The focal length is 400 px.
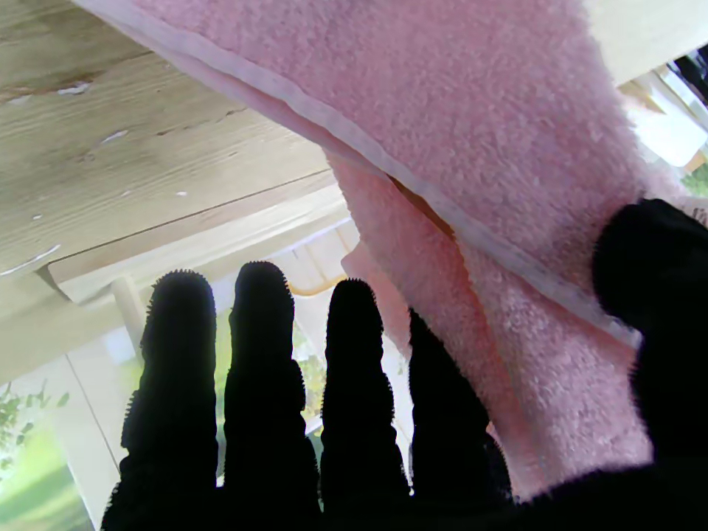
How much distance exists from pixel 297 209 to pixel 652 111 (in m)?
0.702

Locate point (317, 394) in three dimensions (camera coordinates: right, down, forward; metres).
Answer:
(-0.045, 0.161, 0.508)

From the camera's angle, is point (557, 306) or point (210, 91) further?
point (210, 91)

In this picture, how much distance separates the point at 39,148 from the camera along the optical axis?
0.577 feet

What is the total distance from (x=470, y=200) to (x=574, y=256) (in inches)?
1.01

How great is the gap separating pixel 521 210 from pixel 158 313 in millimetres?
88

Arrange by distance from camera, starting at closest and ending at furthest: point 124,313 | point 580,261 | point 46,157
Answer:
point 580,261 → point 46,157 → point 124,313

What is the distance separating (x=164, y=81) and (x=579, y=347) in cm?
18.6

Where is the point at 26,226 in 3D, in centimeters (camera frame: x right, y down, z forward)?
(-17.1, -2.1, 21.9)

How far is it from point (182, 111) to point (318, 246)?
387 millimetres

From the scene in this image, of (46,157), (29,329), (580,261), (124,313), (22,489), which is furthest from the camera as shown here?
(22,489)

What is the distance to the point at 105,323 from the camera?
0.445m

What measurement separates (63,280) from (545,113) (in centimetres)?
29.4

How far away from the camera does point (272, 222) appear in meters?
0.368

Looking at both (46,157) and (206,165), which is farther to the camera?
(206,165)

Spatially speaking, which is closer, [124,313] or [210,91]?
[210,91]

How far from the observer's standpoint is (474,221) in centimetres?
9.0

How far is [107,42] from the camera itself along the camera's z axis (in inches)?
5.82

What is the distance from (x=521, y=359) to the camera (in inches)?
3.55

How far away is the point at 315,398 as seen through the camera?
50.4 centimetres

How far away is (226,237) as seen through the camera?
0.345 m

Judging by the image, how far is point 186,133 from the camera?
216 millimetres

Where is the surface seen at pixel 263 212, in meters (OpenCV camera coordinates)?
(-0.073, -0.044, 0.334)
